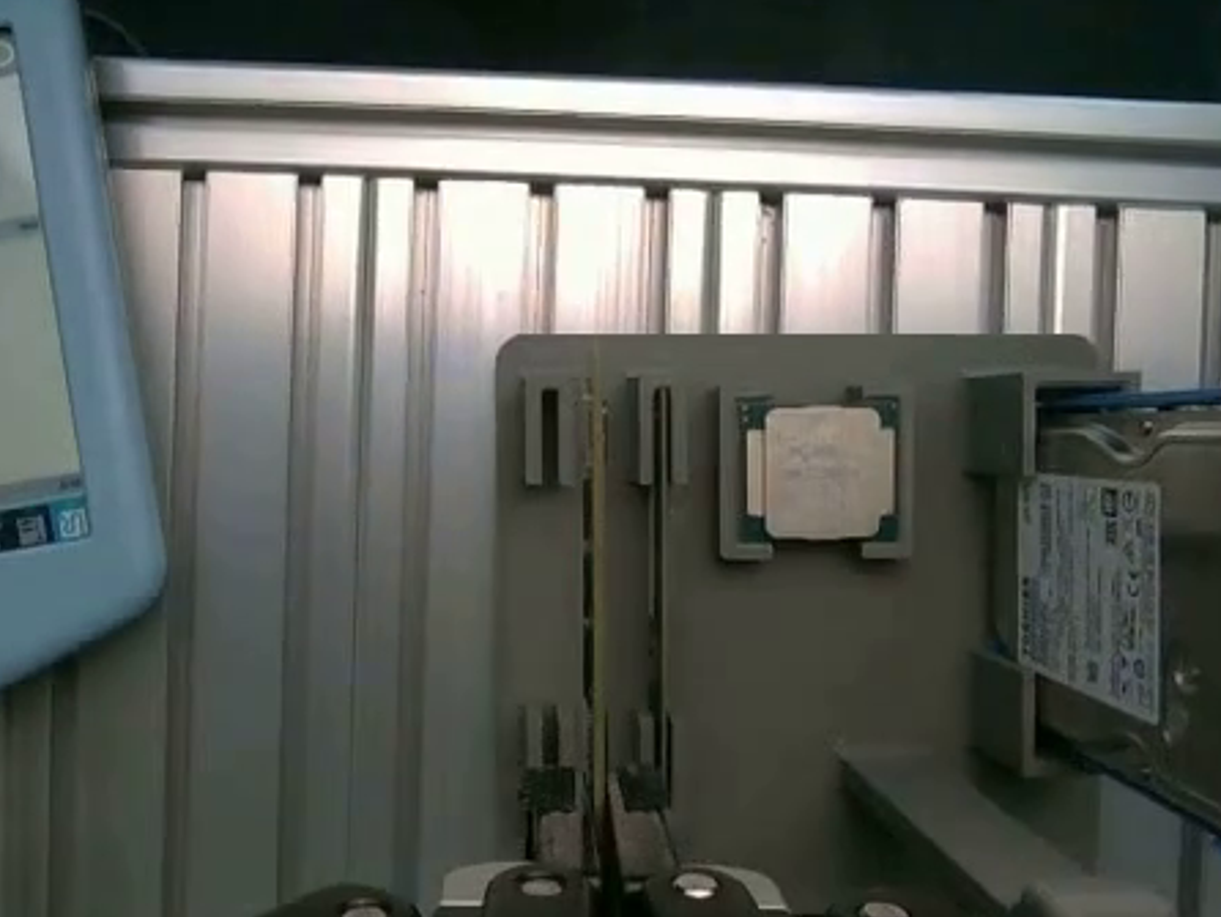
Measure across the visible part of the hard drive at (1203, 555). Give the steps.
Real span ≈ 10.0 cm
Endpoints: (1203, 409), (1203, 822)
Span in the image = 822 - 409 = 413 px
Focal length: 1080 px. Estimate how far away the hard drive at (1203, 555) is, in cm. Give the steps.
Depth = focal length * real span / span in the image = 1080 * 10.0 / 413 = 26.2 cm
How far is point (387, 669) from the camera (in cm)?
36.7
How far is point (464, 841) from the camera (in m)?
0.367
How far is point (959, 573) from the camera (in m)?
0.367
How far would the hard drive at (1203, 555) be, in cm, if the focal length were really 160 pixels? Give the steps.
Depth = focal length * real span / span in the image = 160 * 10.0 / 413 = 3.9 cm
